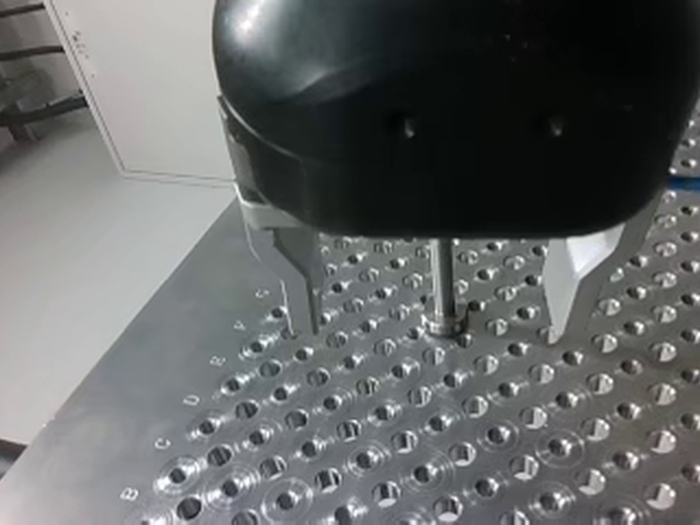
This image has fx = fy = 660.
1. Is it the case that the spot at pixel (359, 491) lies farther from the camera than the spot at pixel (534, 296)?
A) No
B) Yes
A)
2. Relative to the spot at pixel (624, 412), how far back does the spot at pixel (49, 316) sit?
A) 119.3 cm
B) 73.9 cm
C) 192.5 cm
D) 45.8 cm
A)
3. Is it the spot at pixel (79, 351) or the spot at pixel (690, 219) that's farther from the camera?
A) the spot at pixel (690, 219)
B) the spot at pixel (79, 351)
B)
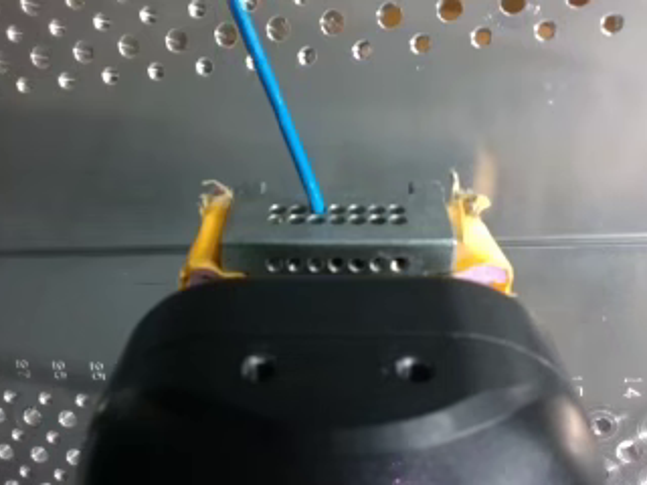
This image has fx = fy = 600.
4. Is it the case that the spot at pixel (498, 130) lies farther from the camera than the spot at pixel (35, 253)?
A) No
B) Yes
A)
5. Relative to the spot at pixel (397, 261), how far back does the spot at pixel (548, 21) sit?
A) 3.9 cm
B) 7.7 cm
B)
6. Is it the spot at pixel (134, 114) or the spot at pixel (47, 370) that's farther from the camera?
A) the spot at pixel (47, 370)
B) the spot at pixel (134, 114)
A)
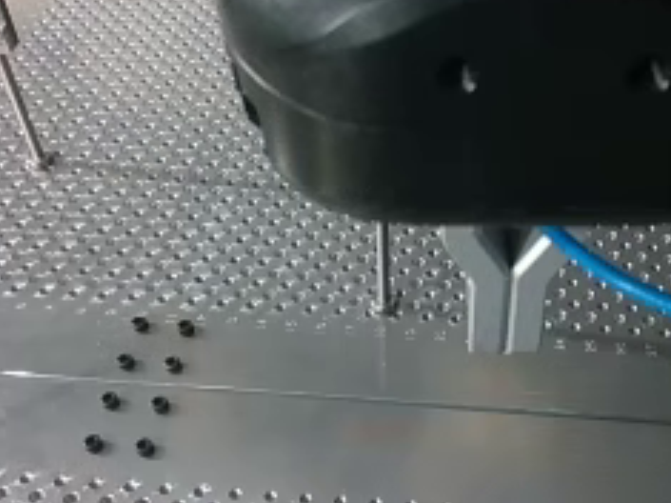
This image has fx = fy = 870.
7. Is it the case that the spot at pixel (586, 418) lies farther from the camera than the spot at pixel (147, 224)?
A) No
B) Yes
A)
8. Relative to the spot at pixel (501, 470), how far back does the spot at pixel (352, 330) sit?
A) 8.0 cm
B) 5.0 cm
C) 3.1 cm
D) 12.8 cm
A)
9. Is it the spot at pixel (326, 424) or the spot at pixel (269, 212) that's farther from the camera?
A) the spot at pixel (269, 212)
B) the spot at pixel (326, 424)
A)
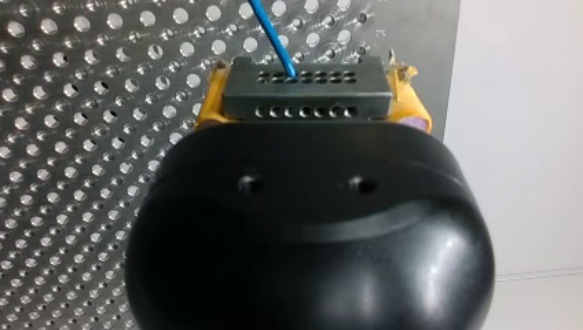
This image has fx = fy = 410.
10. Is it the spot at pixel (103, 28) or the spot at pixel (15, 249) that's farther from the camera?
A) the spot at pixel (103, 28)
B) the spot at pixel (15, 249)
B)
